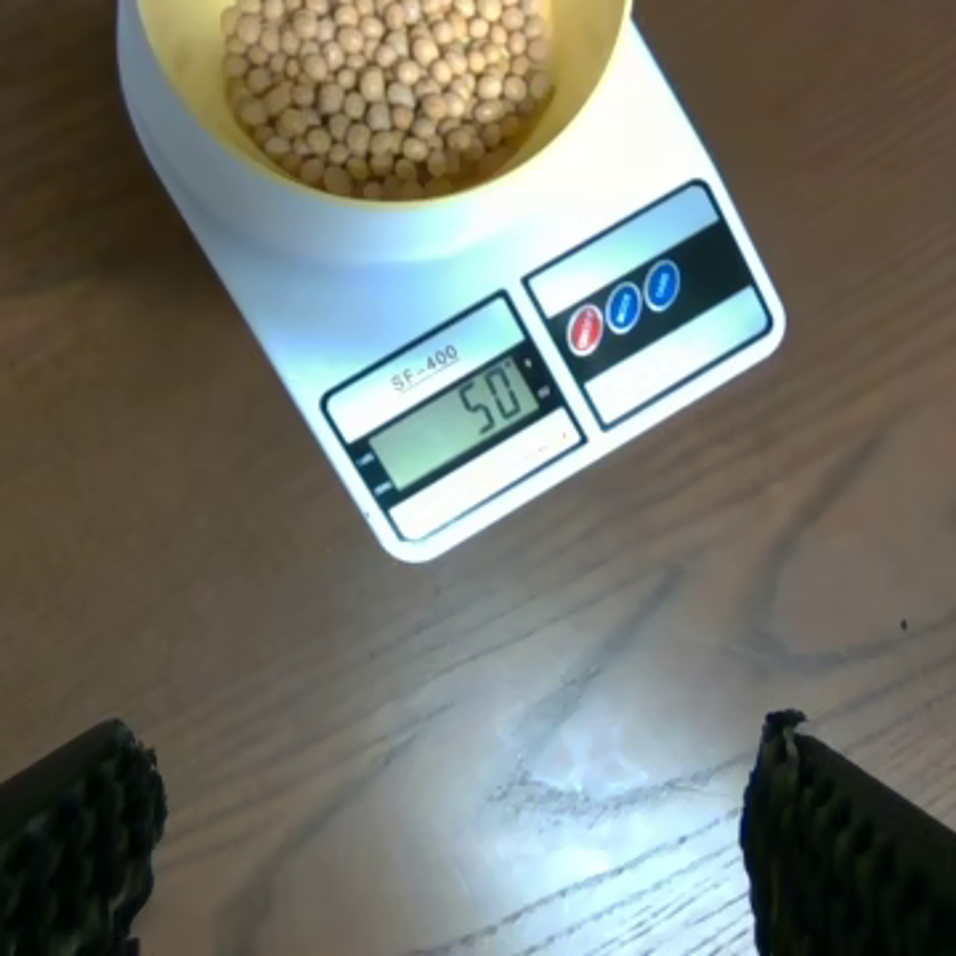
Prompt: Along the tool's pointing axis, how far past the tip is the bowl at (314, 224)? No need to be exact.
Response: About 153 mm.

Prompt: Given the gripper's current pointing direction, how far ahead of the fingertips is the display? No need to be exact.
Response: 183 mm ahead.

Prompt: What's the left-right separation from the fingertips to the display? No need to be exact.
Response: Maybe 9 mm to the right.

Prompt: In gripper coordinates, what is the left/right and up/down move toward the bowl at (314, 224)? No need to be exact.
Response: The gripper should go 36 mm to the left and 34 mm up.

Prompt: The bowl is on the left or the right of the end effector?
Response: Left, no doubt.

